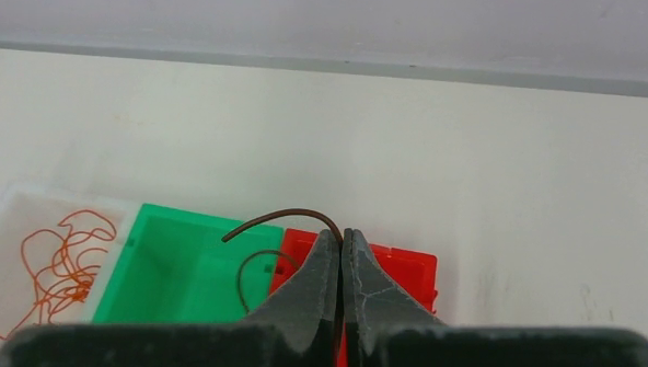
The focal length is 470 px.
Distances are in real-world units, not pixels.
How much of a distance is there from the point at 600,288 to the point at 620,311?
0.079ft

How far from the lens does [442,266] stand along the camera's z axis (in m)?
0.430

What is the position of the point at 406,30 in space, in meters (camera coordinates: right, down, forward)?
(0.092, -0.169, 0.516)

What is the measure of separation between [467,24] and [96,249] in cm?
43.4

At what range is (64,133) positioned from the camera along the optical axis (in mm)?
528

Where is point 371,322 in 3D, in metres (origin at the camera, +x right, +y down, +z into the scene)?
(0.008, 0.022, 0.076)

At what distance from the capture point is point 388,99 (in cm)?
52.7

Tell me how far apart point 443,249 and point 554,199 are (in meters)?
0.125

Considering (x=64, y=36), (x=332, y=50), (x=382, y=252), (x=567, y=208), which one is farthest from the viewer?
(x=64, y=36)

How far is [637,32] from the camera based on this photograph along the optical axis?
47.6 centimetres

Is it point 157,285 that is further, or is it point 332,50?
point 332,50

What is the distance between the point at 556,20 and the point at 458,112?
0.136 meters

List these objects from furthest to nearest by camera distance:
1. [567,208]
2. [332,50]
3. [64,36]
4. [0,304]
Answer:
[64,36] → [332,50] → [567,208] → [0,304]

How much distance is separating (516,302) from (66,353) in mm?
432

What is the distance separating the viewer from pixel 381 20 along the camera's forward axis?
50.8 cm

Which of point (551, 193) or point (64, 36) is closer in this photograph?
point (551, 193)

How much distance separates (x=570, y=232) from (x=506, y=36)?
0.220 metres

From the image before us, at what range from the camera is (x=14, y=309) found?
1.363 feet

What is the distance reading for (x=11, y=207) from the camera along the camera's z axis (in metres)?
0.402

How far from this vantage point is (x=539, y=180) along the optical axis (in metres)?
0.467

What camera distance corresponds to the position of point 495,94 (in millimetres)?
522

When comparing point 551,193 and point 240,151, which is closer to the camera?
point 551,193

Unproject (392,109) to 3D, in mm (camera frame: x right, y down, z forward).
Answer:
(76, -82, 520)
